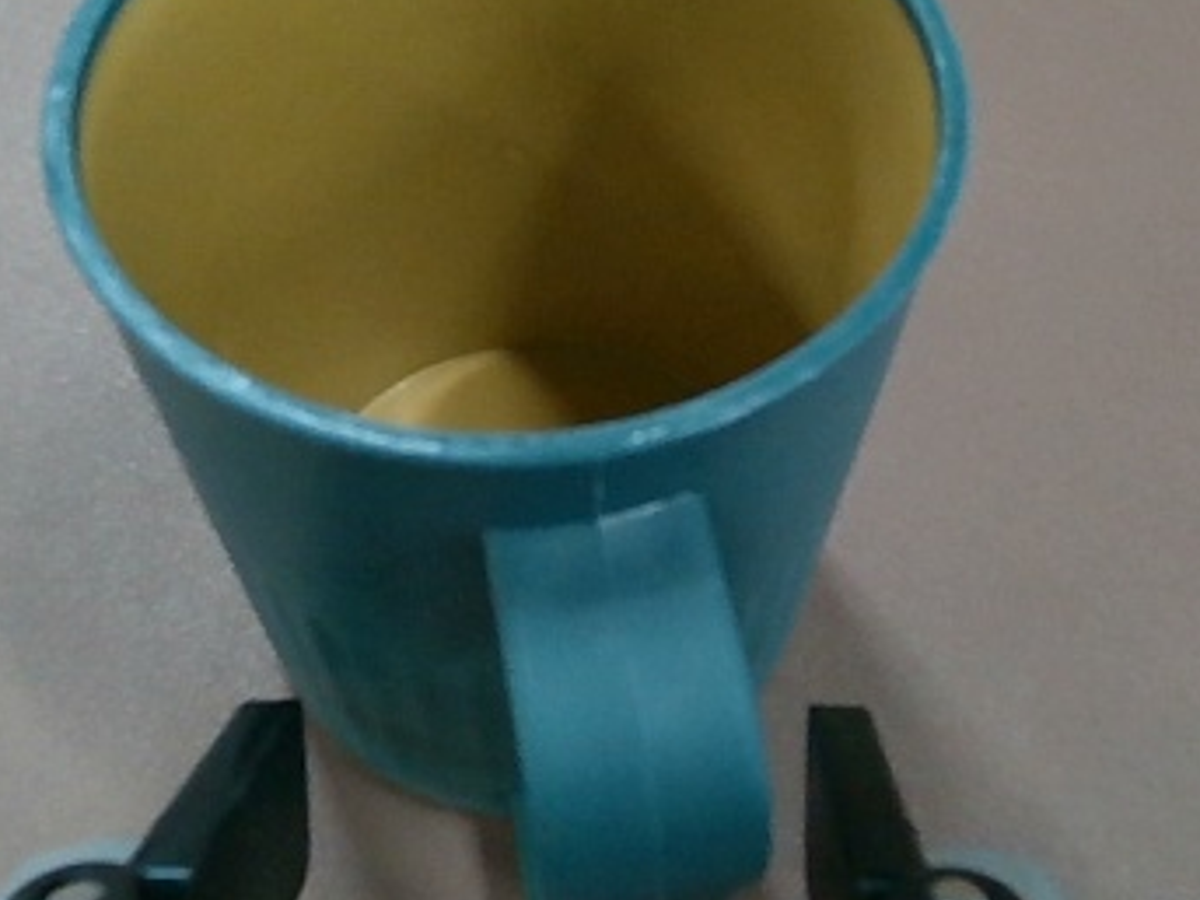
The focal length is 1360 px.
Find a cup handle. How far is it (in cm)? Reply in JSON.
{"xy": [645, 796], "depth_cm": 9.9}
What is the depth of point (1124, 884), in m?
0.173
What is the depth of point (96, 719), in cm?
18.2
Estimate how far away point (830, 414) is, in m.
0.112
